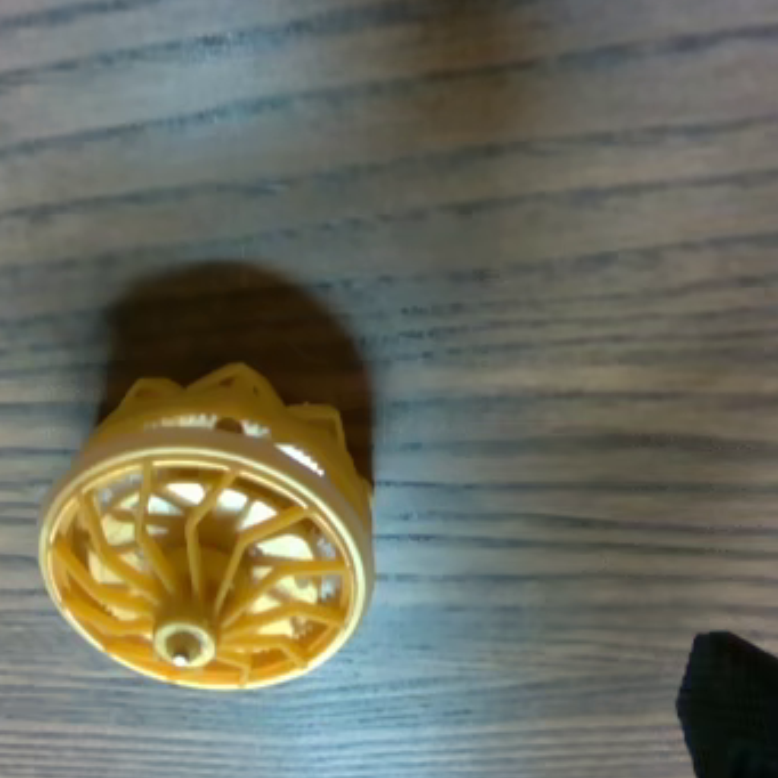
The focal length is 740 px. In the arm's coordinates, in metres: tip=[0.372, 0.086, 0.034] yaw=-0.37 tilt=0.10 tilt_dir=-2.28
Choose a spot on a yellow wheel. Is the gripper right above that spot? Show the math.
Yellow wheel: at (206, 516)
Where the gripper would land: (323, 582)
Offset right in the picture ~ -0.016 m
Offset up in the picture ~ 0.012 m
Picture right, in the arm's axes = (cos(yaw), sin(yaw)) = (cos(-0.37), sin(-0.37)) = (0.932, -0.362)
Picture up, in the arm's axes = (-sin(yaw), cos(yaw)) = (0.362, 0.932)
Move = offset right * picture right + offset up * picture up = -0.016 * (0.932, -0.362) + 0.012 * (0.362, 0.932) = (-0.011, 0.017) m
New position = tip + move = (0.372, 0.086) + (-0.011, 0.017) = (0.361, 0.103) m
Length of the move = sqrt((-0.011)**2 + 0.017**2) = 0.02025 m
Lined up (within 0.02 m)? 0.02025 >= 0.02, so no
